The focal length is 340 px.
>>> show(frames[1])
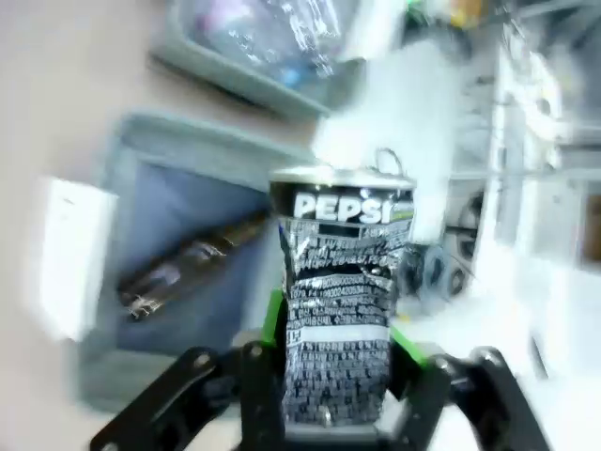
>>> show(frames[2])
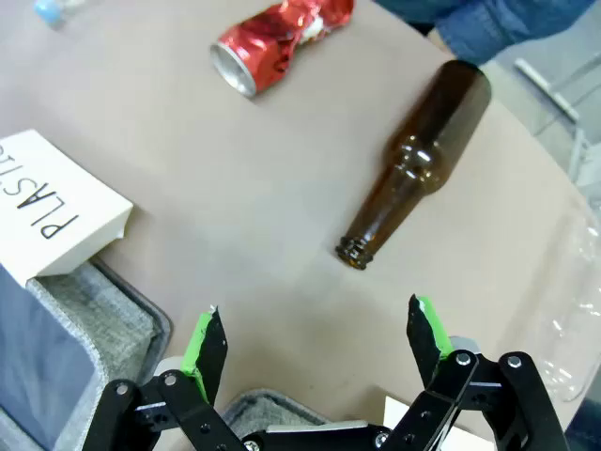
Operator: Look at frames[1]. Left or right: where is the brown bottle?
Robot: left
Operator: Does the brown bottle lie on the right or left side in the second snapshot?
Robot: right
